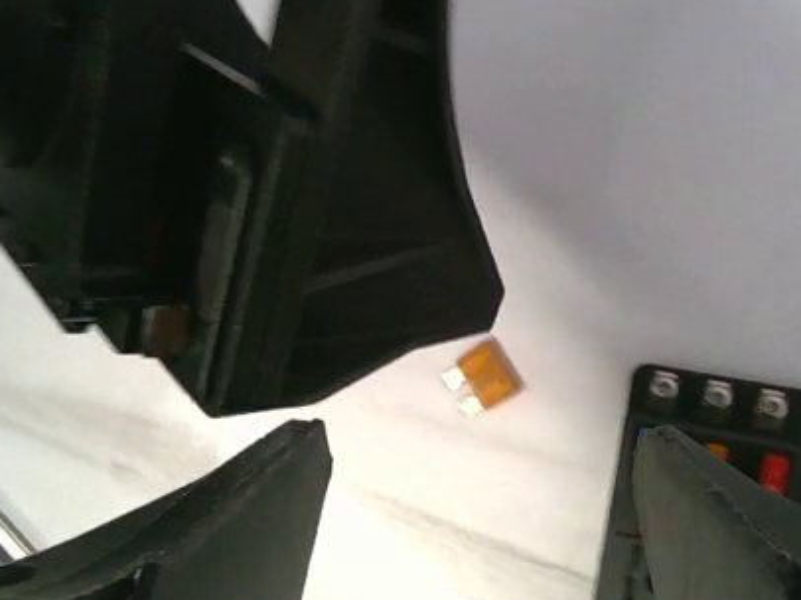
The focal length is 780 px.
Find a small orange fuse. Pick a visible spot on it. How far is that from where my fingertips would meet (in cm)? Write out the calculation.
Where the fingertips would meet: at (465, 440), depth ≈ 14.9 cm
Small orange fuse: at (482, 379), depth ≈ 23.8 cm
Ahead = object depth - fingertip depth = 23.8 - 14.9 = 8.9 cm
Right of the fingertips ≈ 0.2 cm
Down from the fingertips ≈ -0.8 cm
Straight-line distance = sqrt(ahead^2 + right^2 + down^2) = sqrt(8.9^2 + 0.2^2 + (-0.8)^2) = 8.9 cm
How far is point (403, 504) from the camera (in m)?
0.244
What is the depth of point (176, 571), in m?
0.080
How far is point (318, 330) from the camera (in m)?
0.138
